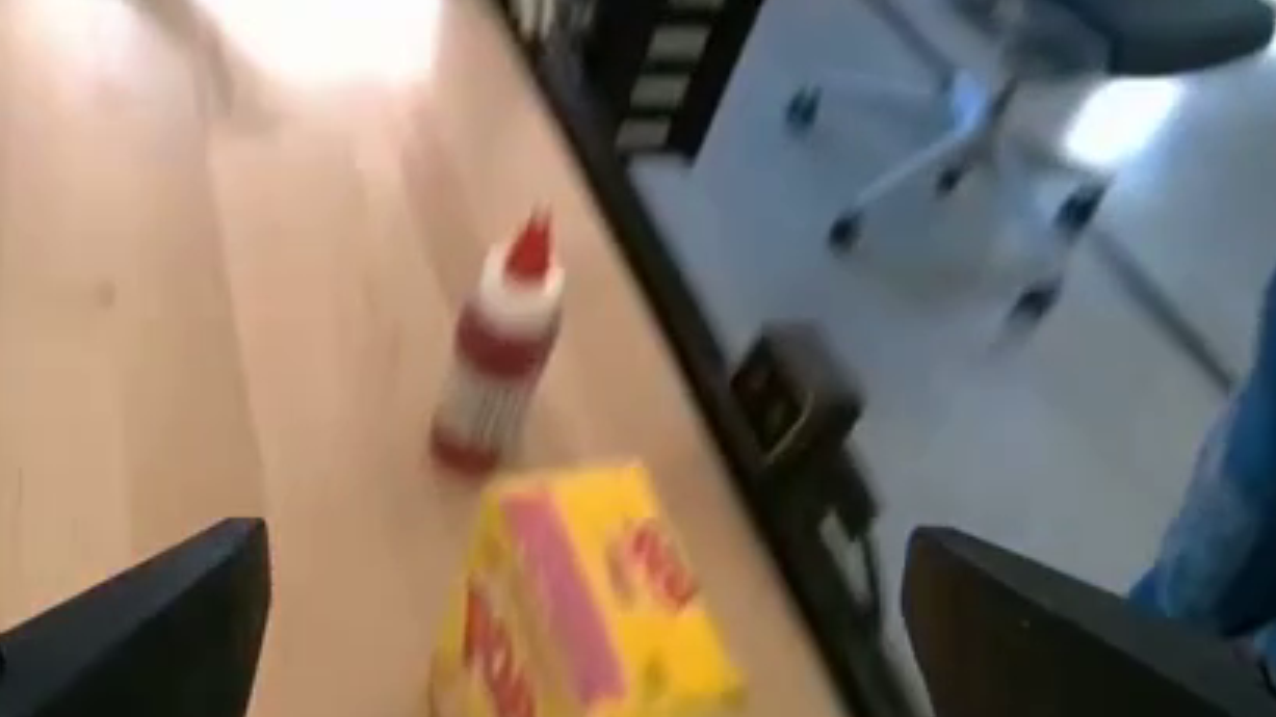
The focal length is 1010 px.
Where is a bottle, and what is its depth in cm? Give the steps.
Position in the image: (513, 313)
Endpoints: (460, 326), (548, 356)
Size in pixels = sqrt((548 - 460)**2 + (356 - 326)**2) = 93 px
Physical size ~ 3.2 cm
Depth = focal length * physical size / size in pixels = 1010 * 3.2 / 93 = 34.8 cm
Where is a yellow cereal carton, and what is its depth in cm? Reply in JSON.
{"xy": [588, 681], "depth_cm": 21.4}
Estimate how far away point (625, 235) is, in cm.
51.0
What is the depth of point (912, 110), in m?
2.174
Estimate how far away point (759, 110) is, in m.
2.187
